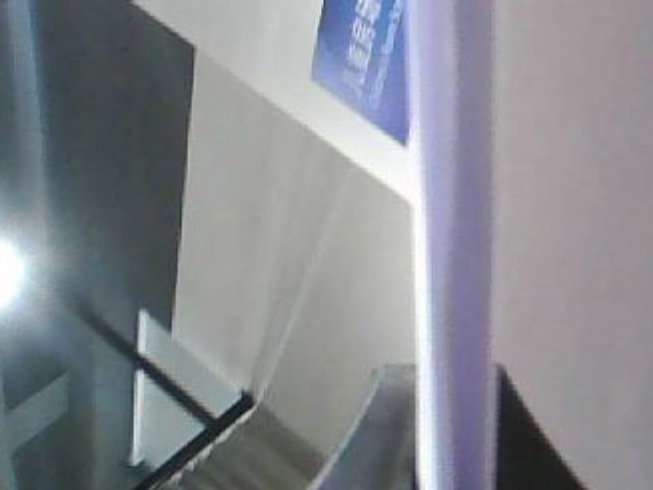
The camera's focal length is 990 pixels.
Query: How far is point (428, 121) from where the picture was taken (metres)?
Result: Approx. 0.099 m.
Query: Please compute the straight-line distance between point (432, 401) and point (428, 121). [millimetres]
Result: Approx. 28 mm.
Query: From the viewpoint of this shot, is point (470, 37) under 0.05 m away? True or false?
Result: False.
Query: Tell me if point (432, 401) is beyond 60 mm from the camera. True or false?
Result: True.
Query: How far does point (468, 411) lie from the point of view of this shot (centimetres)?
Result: Approx. 9.9 cm.
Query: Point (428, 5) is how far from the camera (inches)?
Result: Approx. 3.9 in.
